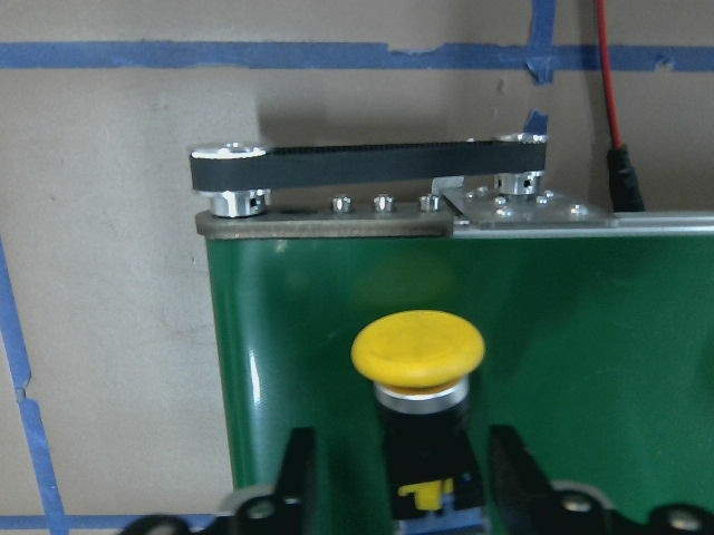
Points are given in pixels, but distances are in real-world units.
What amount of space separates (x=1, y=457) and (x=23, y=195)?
144mm

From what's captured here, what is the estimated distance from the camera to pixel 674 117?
0.729ft

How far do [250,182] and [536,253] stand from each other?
92 millimetres

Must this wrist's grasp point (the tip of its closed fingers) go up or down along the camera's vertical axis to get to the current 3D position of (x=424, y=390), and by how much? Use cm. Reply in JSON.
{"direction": "up", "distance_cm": 2.2}

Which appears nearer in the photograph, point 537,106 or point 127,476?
point 537,106

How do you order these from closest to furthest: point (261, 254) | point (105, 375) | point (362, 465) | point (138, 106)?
point (261, 254) → point (362, 465) → point (138, 106) → point (105, 375)

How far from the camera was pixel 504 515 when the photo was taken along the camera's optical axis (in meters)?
0.135

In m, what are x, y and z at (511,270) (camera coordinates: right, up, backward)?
(0.049, 0.000, -0.166)

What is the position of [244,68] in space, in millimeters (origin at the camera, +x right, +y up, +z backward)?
(-47, 82, -211)

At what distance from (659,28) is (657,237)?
0.340 feet

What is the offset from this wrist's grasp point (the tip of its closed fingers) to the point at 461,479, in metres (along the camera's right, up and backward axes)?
(0.017, -0.004, 0.009)

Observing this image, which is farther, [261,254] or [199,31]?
[199,31]

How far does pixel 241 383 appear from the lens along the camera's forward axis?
178mm

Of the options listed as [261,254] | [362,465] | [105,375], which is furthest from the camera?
[105,375]

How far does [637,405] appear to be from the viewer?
18.4 cm

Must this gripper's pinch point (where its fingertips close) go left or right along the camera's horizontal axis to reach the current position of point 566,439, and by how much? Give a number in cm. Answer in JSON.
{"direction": "right", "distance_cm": 6.2}

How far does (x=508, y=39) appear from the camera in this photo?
0.210m

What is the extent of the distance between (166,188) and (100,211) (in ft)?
0.103

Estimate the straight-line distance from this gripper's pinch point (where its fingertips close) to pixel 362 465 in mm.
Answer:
33

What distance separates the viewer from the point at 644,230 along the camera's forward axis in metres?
0.164

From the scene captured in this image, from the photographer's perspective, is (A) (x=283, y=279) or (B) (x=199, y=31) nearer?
(A) (x=283, y=279)

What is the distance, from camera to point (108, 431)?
0.266 metres

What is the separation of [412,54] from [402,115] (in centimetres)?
2.4

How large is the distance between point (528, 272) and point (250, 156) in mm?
94

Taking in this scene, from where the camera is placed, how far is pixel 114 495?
0.917 ft

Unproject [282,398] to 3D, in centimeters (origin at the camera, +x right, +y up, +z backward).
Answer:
(-2.7, -4.4, -17.8)

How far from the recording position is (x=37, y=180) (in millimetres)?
223
